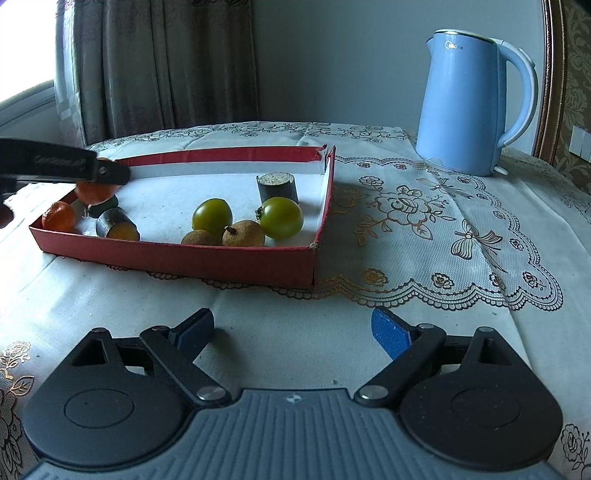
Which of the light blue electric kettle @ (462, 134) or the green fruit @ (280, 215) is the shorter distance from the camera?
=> green fruit
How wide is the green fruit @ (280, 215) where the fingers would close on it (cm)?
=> 3
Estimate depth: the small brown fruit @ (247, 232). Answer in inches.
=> 7
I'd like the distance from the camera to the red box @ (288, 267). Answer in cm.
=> 17
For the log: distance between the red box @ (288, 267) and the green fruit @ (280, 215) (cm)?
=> 5
